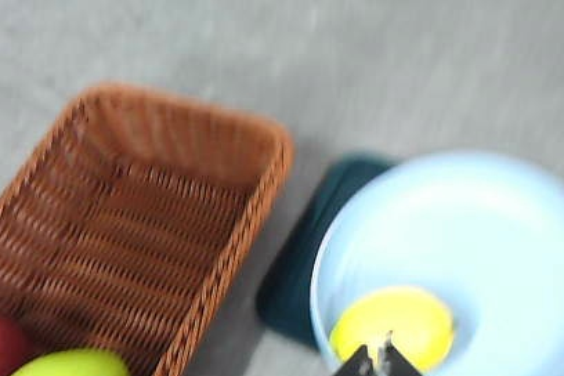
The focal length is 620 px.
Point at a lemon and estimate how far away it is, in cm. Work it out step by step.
Pixel: (402, 314)
Endpoints: (340, 318), (453, 333)
Size in the image = sqrt((453 - 340)**2 + (333 - 318)**2) = 114 px
Real size ~ 6.9 cm
Depth = focal length * real size / size in the image = 620 * 6.9 / 114 = 37.5 cm
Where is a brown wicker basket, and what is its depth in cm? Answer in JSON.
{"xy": [114, 245], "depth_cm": 47.7}
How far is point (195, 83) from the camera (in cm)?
56.5
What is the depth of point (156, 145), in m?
0.501
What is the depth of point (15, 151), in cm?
55.2
